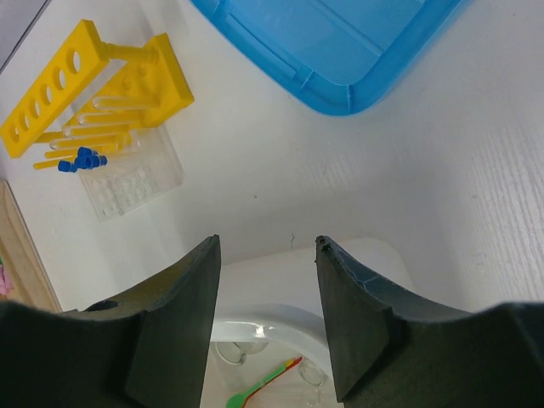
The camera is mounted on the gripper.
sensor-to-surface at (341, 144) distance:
286 millimetres
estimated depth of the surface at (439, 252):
266 millimetres
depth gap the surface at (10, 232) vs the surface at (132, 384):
546 millimetres
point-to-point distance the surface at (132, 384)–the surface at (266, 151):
278 millimetres
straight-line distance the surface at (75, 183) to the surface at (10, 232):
219 millimetres
